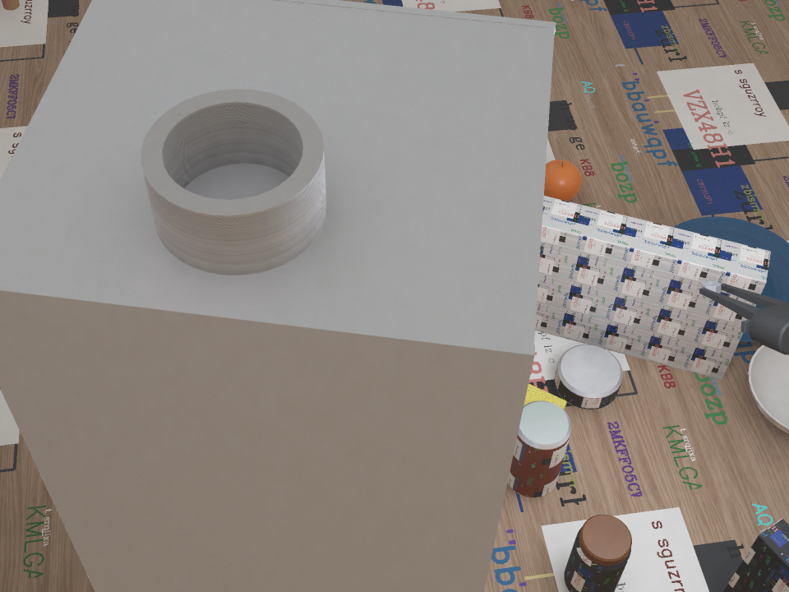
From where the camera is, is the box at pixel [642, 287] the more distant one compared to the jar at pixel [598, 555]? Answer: yes
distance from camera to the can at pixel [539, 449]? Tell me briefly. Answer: Around 122.7 cm.
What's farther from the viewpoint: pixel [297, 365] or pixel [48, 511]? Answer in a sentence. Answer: Pixel [48, 511] is farther.
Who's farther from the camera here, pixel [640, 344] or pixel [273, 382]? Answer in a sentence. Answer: Pixel [640, 344] is more distant.
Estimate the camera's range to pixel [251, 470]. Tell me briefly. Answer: Estimated at 69.8 cm.
